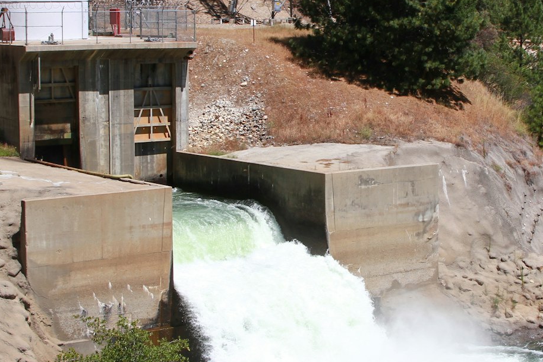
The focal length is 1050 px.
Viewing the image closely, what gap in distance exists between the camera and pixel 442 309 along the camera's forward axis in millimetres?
23554

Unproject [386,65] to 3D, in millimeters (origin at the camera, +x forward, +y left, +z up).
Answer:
(31175, -3445, 3458)

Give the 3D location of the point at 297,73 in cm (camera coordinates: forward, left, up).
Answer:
(3030, -77, 312)

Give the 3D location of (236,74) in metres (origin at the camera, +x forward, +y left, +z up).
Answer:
(29.97, 0.99, 3.06)

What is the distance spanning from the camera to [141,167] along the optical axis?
27.6m

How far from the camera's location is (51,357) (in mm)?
17986

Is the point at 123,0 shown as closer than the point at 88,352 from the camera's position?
No

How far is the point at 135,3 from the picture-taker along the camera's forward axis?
122ft

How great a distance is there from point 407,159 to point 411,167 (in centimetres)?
235

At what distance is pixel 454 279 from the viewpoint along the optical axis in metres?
24.3

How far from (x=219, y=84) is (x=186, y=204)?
6510 millimetres

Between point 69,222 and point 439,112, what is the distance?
13496 mm

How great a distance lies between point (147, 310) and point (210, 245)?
2341 mm

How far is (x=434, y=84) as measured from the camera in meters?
29.8

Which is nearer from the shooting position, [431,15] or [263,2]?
[431,15]

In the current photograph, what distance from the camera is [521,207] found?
27.7m

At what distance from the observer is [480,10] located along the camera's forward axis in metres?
37.6

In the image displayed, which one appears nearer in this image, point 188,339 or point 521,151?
point 188,339

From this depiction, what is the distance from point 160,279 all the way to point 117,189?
6.19 ft

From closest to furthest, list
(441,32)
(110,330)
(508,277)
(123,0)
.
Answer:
(110,330)
(508,277)
(441,32)
(123,0)

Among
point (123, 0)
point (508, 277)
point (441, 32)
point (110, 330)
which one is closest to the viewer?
point (110, 330)

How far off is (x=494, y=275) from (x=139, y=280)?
9.16m

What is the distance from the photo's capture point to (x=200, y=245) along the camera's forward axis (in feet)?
70.1
